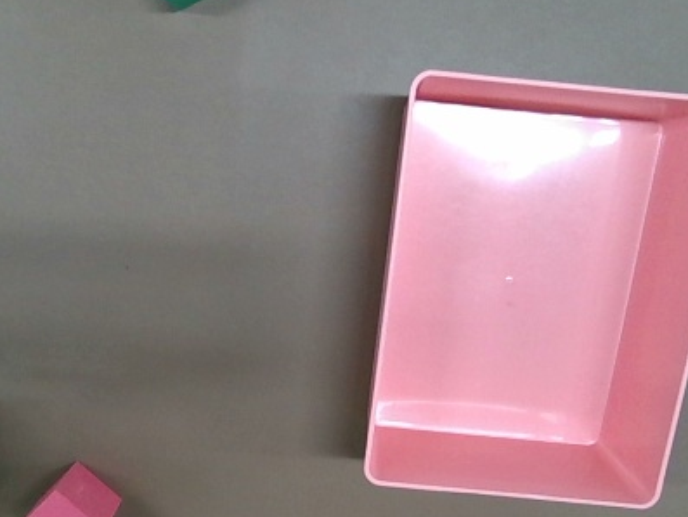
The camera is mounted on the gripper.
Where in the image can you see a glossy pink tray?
<664, 292>
